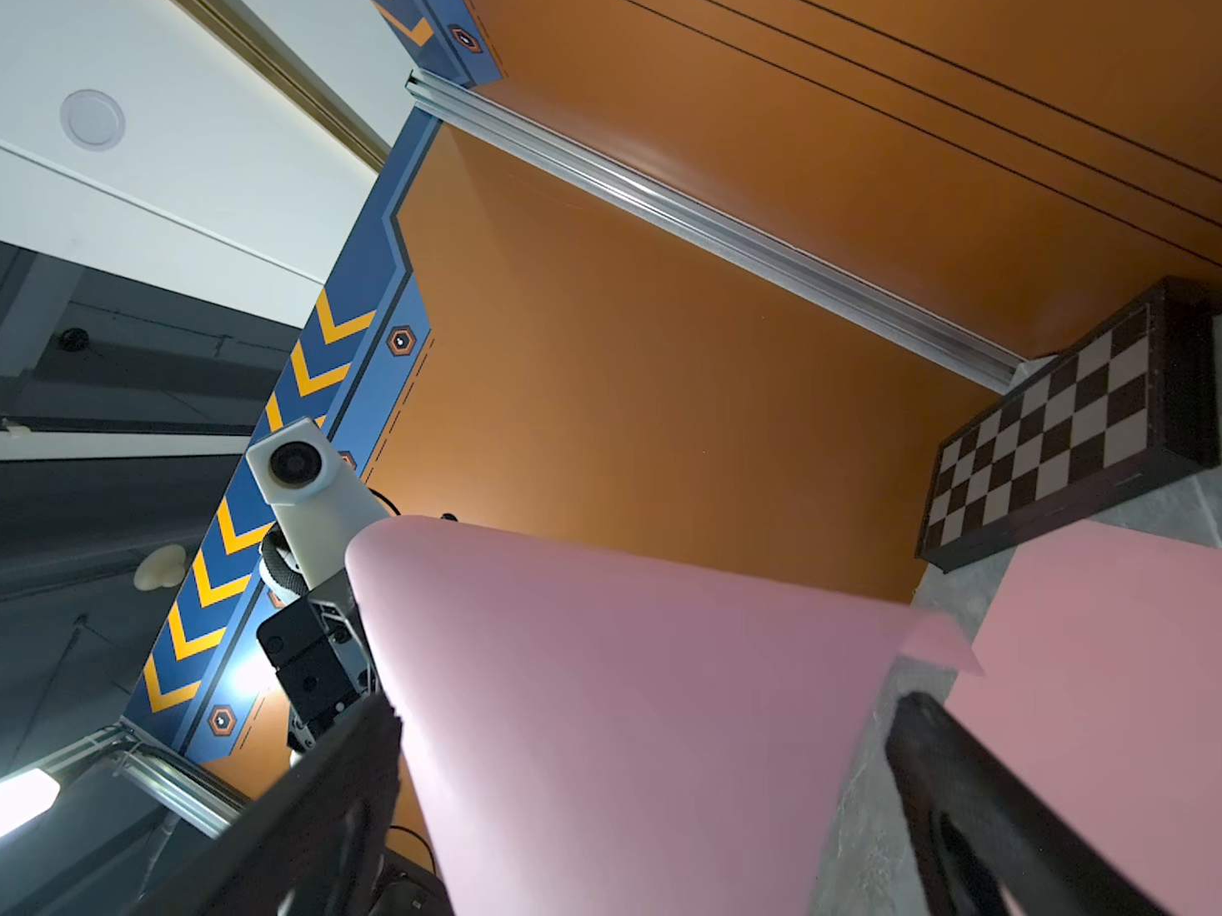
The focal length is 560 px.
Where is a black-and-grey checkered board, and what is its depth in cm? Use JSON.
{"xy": [1071, 427], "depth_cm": 49.1}
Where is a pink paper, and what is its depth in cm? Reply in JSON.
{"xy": [1171, 698], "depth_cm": 34.5}
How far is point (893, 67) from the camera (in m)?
0.404
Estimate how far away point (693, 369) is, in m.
0.808
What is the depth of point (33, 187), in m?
1.347
